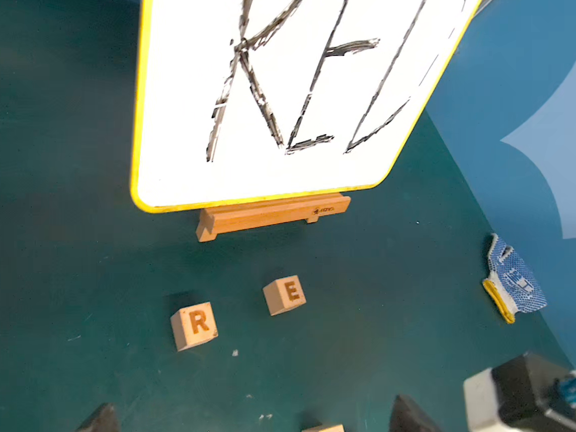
Quick one: depth of the spot at pixel (320,301)? Round it. Write numbers in words. -> forty centimetres
Distance from camera to the spot at pixel (158,155): does it exceed 30 centimetres? Answer yes or no. -> no
How far away does the spot at pixel (555,370) sit from the point where this was shot? Round it. Write numbers in words. -> twenty centimetres
